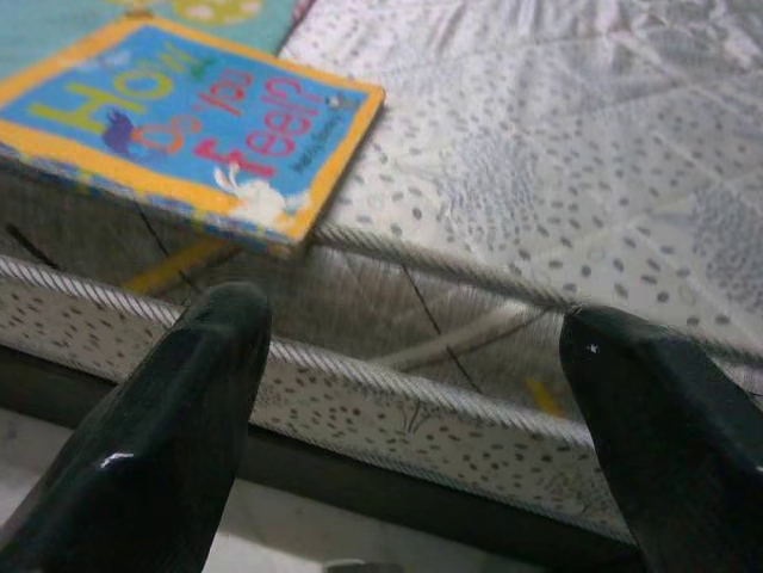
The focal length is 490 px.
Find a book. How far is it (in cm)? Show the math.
Position in the image: (171, 118)
Endpoints: (20, 72), (340, 174)
Size in the image = √((340 − 20)² + (174 − 72)²) = 336 px
Actual size ≈ 19.0 cm
Depth = focal length × actual size / size in the image = 490 × 19.0 / 336 = 27.7 cm
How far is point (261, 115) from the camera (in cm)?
28.8
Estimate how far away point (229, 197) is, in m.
0.237
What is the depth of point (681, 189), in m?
0.320
